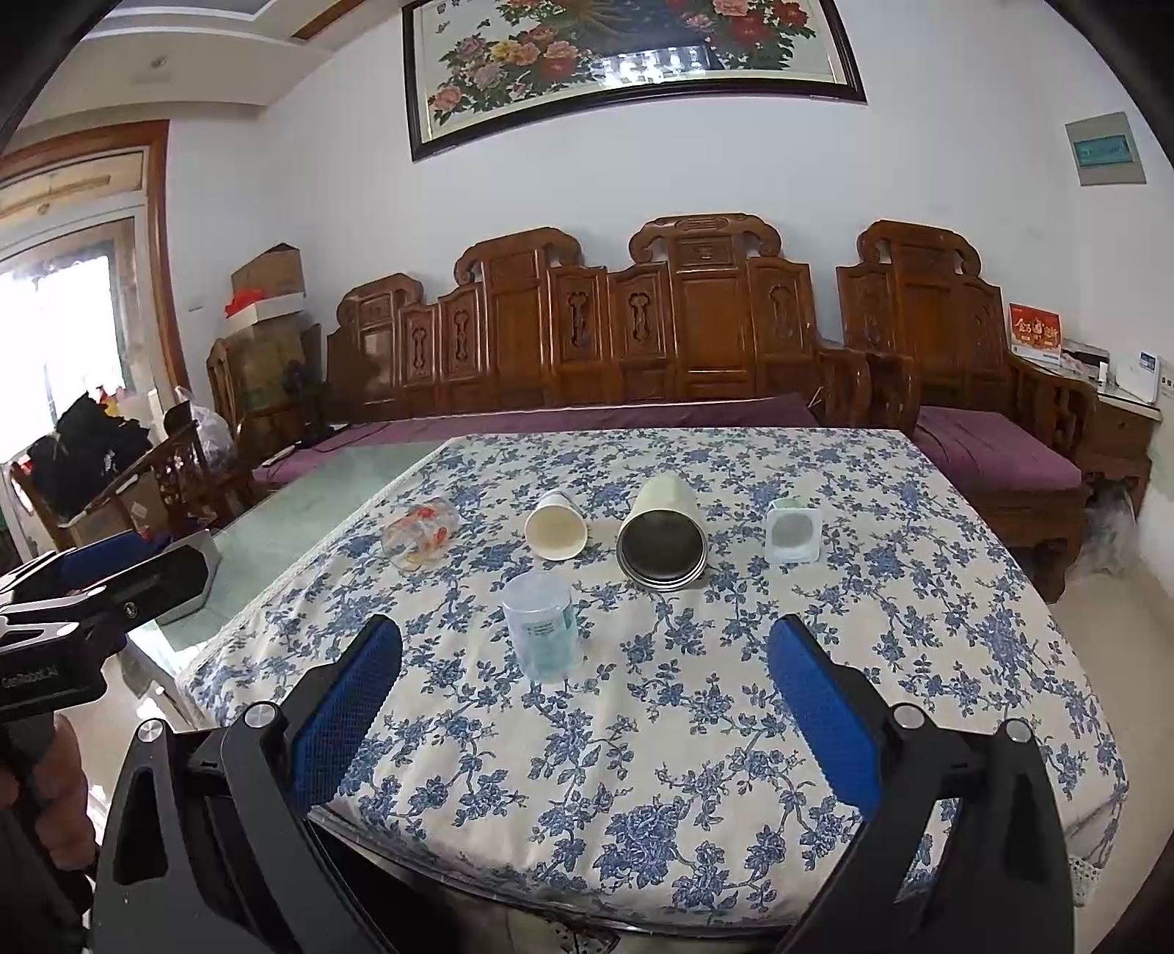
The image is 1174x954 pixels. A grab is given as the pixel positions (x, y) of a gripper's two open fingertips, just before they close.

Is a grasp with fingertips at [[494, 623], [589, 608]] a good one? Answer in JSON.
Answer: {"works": true}

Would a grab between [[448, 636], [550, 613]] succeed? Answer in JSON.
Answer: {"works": false, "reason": "finger_hits_object"}

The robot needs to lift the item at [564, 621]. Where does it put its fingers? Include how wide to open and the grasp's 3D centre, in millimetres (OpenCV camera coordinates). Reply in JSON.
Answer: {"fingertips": [[496, 627], [585, 607]], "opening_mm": 76, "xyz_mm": [-36, 102, 363]}

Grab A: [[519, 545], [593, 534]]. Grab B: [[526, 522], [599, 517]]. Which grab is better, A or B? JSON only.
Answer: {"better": "B", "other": "misses"}

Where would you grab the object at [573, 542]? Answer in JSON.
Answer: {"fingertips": [[520, 534], [591, 525]]}

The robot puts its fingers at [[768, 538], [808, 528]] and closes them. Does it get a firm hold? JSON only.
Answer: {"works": false, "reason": "finger_hits_object"}

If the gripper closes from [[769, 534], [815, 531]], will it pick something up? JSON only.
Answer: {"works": false, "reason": "too_narrow"}

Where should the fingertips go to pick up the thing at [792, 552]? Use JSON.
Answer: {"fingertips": [[759, 531], [825, 531]]}

